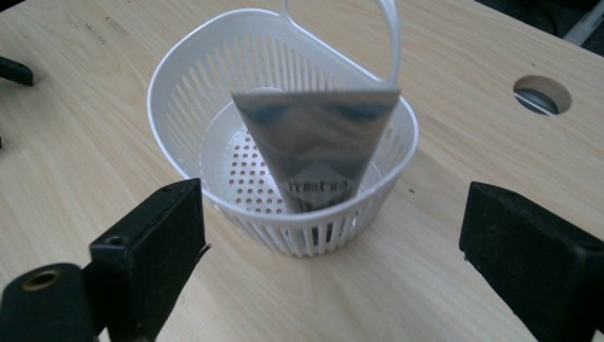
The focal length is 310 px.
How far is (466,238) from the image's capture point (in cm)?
9.4

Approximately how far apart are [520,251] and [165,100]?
7.57 inches

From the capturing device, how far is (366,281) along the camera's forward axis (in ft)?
0.721

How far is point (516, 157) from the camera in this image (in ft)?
0.855

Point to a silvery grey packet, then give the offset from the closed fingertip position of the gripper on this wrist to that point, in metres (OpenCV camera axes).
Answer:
[318, 146], offset (-0.002, -0.016, 0.010)

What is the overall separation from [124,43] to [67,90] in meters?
0.082

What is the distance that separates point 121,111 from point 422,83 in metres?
0.300

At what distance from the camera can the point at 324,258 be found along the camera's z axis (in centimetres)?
22.9

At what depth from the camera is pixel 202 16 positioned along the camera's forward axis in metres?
0.373

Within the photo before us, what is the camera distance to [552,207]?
0.782 feet

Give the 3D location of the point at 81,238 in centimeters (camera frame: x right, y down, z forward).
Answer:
(-17.7, 5.5, 24.7)

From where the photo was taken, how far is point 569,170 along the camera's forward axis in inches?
9.93

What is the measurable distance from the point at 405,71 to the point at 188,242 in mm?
292

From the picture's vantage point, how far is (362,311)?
0.691 feet

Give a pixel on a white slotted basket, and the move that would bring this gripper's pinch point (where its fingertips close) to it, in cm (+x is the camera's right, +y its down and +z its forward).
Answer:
[177, 91], offset (-9.1, -5.9, 9.3)

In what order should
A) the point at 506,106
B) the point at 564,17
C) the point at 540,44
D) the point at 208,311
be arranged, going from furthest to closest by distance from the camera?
the point at 564,17 → the point at 540,44 → the point at 506,106 → the point at 208,311

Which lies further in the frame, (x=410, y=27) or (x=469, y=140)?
(x=410, y=27)

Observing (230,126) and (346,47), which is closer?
(230,126)

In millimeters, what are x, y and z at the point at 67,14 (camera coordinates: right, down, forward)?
(-296, -197, 389)
